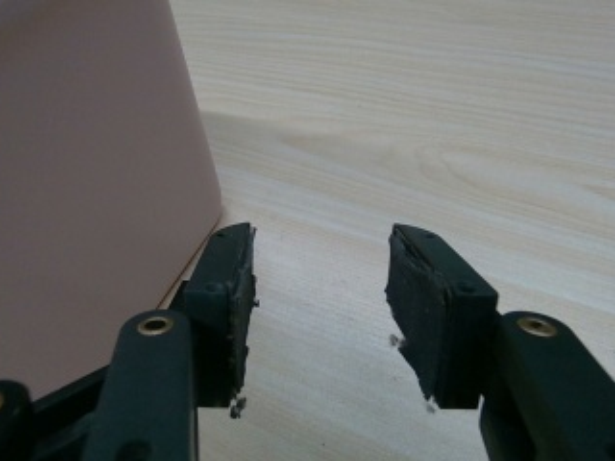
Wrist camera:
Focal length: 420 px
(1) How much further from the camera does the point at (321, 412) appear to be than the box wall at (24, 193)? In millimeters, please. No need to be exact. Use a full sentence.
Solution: From the viewpoint, the point at (321, 412) is farther than the box wall at (24, 193) by approximately 47mm.
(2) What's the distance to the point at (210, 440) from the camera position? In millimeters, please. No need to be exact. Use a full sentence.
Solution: The range from the camera to the point at (210, 440) is 144mm.
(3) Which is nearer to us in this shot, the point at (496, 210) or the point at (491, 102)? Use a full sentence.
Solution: Of the point at (496, 210) and the point at (491, 102), the camera is closer to the point at (496, 210).
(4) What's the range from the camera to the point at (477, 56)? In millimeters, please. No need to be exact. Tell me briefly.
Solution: The point at (477, 56) sits 289mm from the camera.
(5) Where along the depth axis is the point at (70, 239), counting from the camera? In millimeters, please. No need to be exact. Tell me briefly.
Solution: From the lens, the point at (70, 239) is about 121mm away.
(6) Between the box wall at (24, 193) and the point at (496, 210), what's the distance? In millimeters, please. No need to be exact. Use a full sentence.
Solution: The box wall at (24, 193) and the point at (496, 210) sit about 191mm from each other.
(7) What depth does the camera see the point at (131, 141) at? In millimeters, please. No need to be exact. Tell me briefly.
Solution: The point at (131, 141) is at a depth of 134mm.
